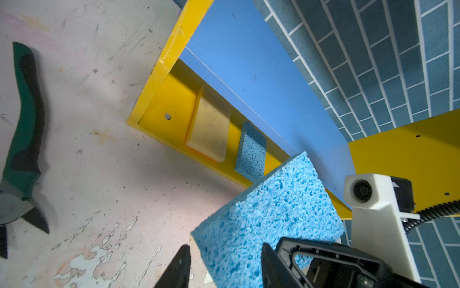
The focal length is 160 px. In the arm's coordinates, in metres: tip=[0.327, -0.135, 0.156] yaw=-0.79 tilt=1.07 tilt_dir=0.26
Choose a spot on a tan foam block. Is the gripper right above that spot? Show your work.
Tan foam block: at (210, 130)
Going straight down, the gripper lands at: (220, 250)
Gap right in the image ≈ 0.071 m (measured parallel to the ground, though from here the point appears left of the landing spot)
Gap up in the image ≈ 0.154 m
Image right, in the arm's axes = (cos(yaw), sin(yaw)) = (cos(-0.79), sin(-0.79)) = (0.704, -0.710)
Image up, in the arm's axes = (-sin(yaw), cos(yaw)) = (0.710, 0.704)
Move = gap right × image right + gap up × image up = 0.071 × (0.704, -0.710) + 0.154 × (0.710, 0.704) = (0.159, 0.058) m
Goal = tip + move = (0.327, -0.135) + (0.159, 0.058) = (0.486, -0.077) m
Length of the move = √(0.159² + 0.058²) = 0.169 m
Lined up (within 0.02 m)? 0.169 ≥ 0.02, so no
